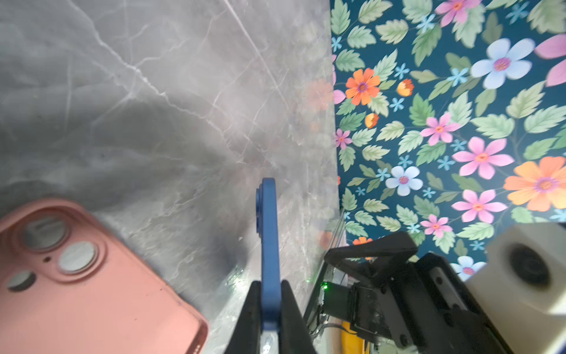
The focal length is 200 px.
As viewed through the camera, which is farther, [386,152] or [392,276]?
[386,152]

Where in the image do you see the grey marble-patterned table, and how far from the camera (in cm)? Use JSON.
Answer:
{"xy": [138, 77], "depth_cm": 12.2}

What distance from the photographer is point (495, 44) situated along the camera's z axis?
0.407 m

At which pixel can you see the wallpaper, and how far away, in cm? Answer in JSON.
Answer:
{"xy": [444, 122], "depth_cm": 48.9}

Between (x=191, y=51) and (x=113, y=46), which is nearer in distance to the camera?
(x=113, y=46)

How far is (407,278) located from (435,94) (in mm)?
494

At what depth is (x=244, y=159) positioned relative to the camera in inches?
8.41

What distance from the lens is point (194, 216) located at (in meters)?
0.160

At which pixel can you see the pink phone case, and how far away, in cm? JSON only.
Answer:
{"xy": [91, 294], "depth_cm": 10.5}

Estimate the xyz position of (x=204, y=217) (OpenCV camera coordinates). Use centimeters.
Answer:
(-5.8, 3.1, 16.9)

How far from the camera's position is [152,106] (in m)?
0.130

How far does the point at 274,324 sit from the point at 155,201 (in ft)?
0.351

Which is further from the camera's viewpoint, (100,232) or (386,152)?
(386,152)

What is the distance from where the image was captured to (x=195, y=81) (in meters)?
0.158

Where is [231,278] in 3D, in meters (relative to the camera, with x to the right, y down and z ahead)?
(-0.041, 0.096, 0.203)

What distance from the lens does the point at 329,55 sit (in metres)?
0.476

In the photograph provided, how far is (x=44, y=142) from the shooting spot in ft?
0.293

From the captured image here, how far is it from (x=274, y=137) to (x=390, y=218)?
55.8 cm

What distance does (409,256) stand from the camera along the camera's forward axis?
0.176m

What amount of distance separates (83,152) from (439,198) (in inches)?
28.54
